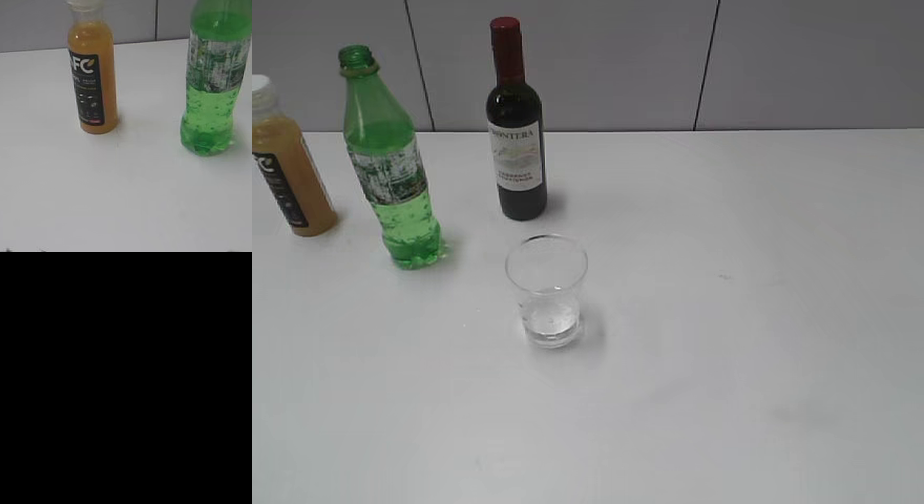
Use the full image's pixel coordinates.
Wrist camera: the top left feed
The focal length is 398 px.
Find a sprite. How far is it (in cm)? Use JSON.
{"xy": [214, 74], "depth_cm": 39.8}
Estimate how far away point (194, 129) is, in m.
0.463
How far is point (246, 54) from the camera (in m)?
0.389
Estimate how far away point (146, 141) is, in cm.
51.0
